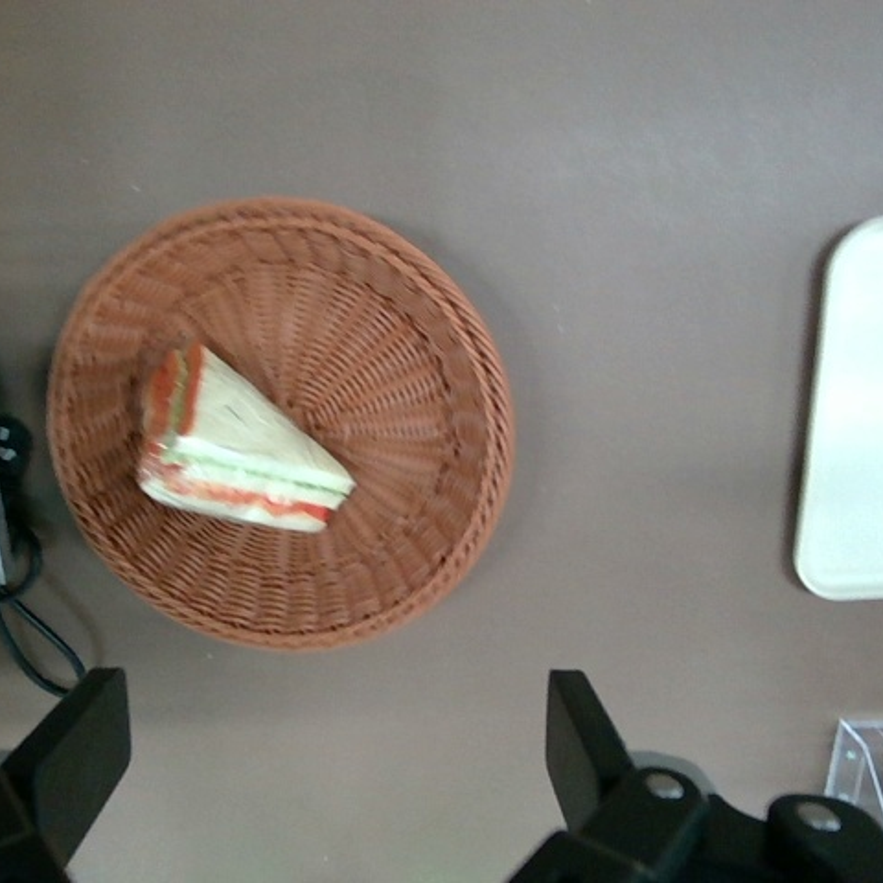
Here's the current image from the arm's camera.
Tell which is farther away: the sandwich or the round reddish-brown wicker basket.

the round reddish-brown wicker basket

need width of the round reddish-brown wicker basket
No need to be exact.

290mm

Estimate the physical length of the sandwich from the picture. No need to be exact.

138mm

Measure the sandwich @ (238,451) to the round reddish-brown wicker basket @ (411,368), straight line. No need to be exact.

136mm

